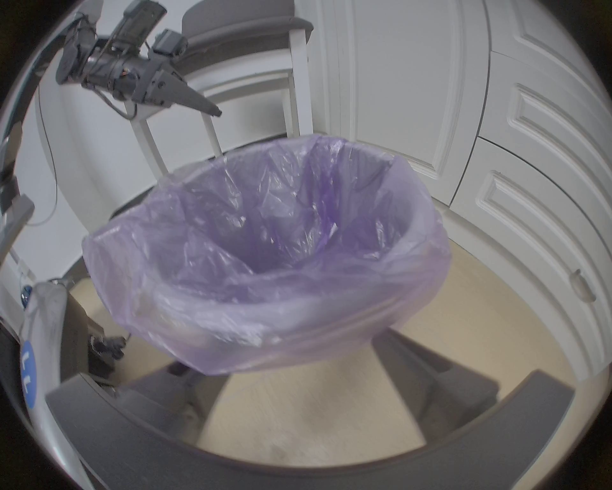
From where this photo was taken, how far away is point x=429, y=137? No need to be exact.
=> about 0.28 m
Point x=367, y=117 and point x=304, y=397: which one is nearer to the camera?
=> point x=304, y=397
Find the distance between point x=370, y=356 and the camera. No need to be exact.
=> about 0.22 m
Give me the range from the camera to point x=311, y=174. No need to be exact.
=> about 0.21 m
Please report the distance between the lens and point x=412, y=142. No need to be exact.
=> about 0.32 m
